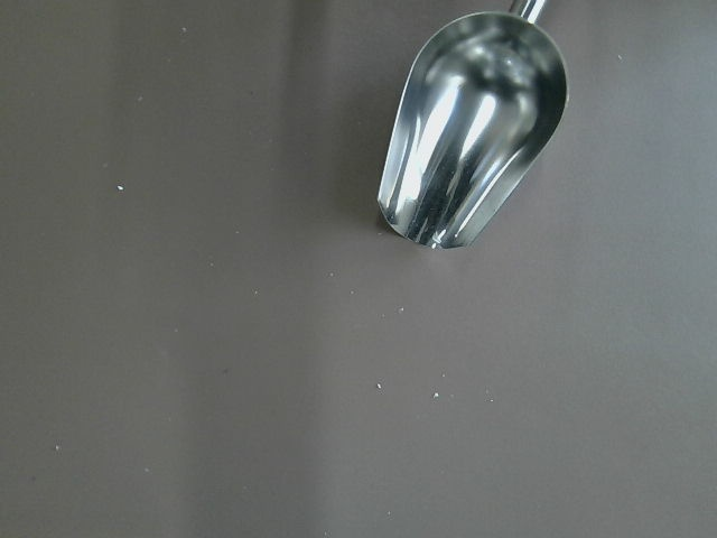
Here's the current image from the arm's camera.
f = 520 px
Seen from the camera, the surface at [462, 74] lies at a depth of 33.1 cm.
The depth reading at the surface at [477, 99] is 33.3 cm.
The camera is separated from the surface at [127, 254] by 36.3 cm.
